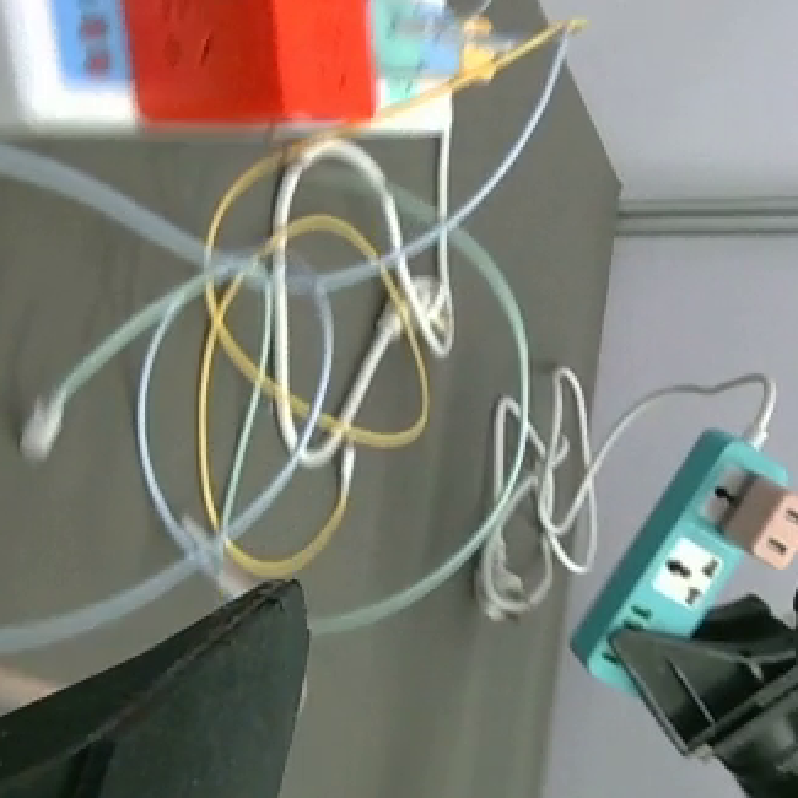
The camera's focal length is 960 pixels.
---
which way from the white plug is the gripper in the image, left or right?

Right

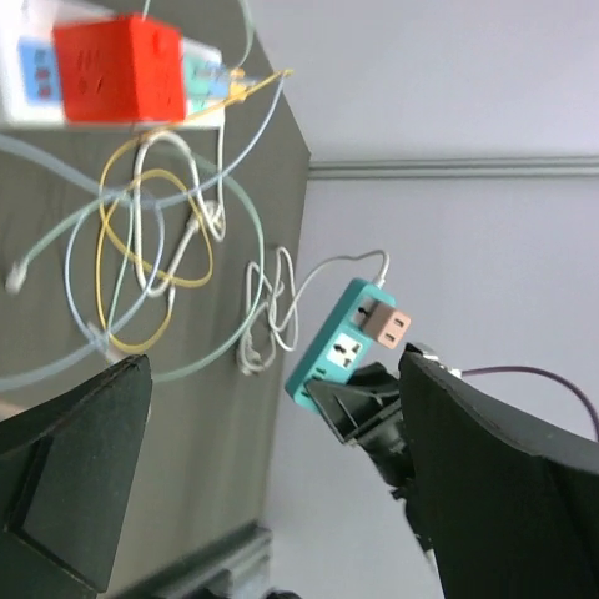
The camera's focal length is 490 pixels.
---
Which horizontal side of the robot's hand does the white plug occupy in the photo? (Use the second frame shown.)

Left

